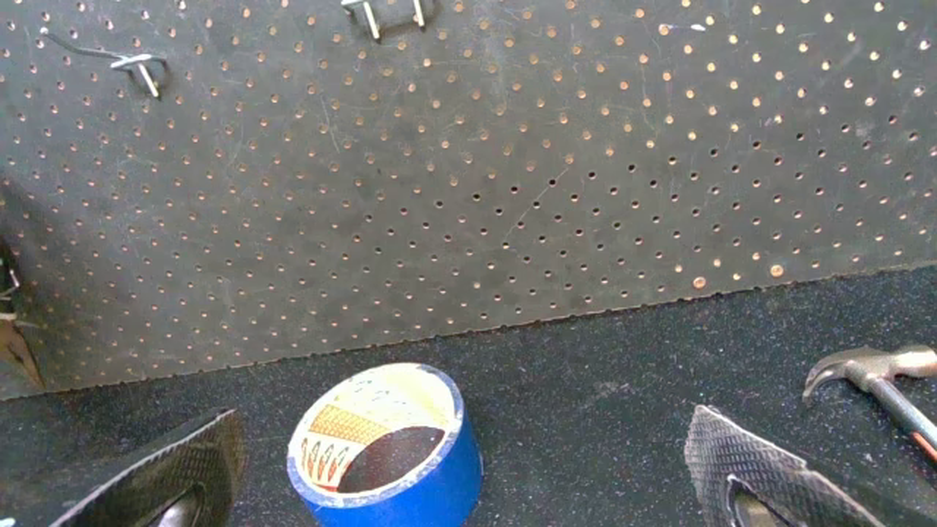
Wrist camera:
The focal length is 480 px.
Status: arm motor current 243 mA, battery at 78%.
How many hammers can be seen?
One hammer
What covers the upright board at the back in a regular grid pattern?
Holes
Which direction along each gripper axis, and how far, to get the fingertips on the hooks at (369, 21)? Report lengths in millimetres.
Left: 63 millimeters, then up: 69 millimeters, then forward: 247 millimeters
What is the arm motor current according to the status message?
243 mA
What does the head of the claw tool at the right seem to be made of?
Metal
